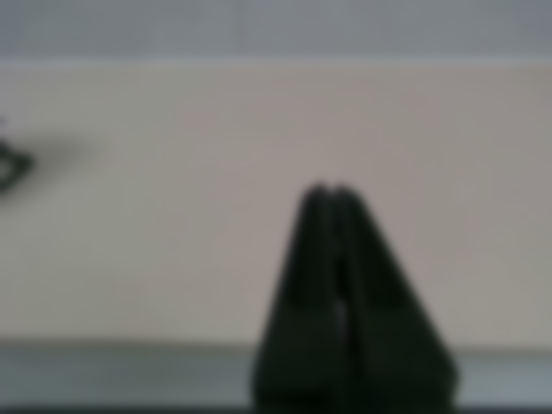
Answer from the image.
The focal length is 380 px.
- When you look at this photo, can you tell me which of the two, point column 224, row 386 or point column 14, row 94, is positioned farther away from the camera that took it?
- Point column 14, row 94 sits farther back.
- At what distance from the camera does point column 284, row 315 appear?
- Roughly 7.4 cm from the viewpoint.
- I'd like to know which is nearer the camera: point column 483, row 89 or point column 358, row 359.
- It's point column 358, row 359.
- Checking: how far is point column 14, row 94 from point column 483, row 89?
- 73.1 cm or so.
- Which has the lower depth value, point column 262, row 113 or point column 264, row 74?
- Going with point column 262, row 113.
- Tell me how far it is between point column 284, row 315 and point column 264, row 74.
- Approximately 59.4 cm.
